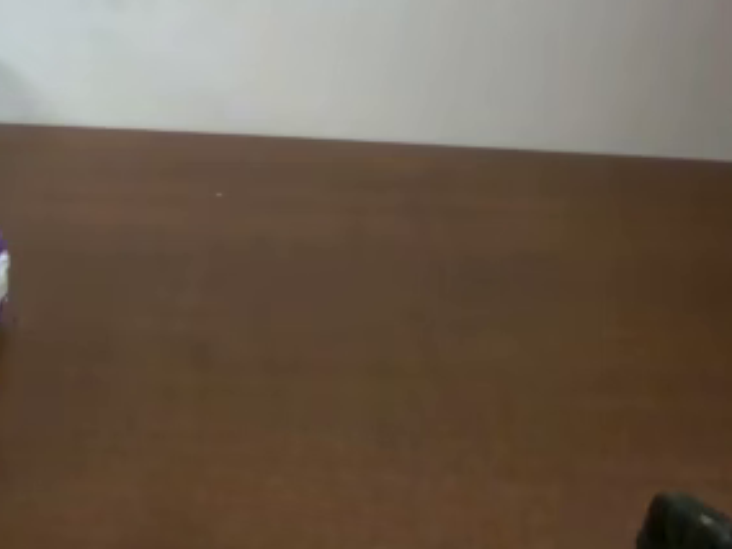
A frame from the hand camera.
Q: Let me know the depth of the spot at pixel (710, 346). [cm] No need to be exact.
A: Estimated at 46 centimetres.
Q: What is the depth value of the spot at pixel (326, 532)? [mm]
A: 316 millimetres, roughly.
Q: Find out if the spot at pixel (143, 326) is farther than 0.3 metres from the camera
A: yes
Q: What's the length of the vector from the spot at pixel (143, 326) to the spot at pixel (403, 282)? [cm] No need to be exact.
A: They're about 15 centimetres apart.
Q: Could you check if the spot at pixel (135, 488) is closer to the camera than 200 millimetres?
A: no
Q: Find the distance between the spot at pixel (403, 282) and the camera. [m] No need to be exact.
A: It's about 0.47 metres away.
